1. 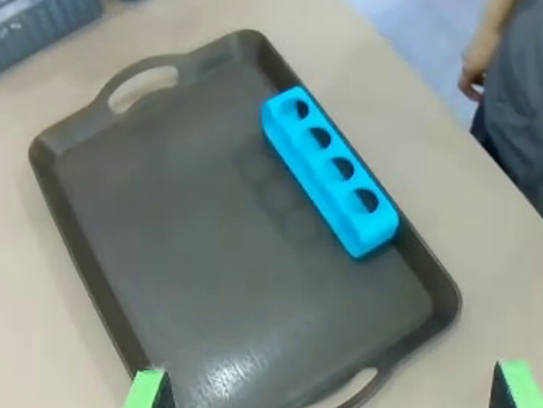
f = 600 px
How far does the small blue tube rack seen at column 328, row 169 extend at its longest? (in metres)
0.174

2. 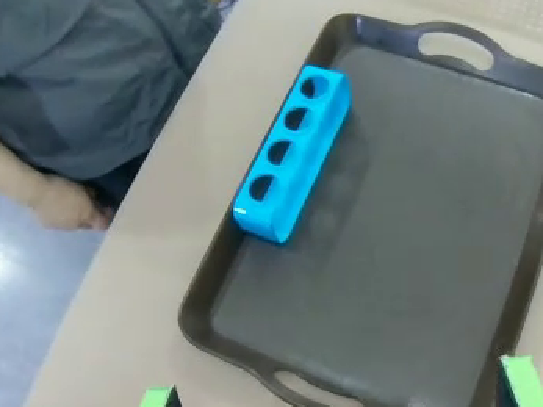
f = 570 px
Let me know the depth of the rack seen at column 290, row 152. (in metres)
0.509

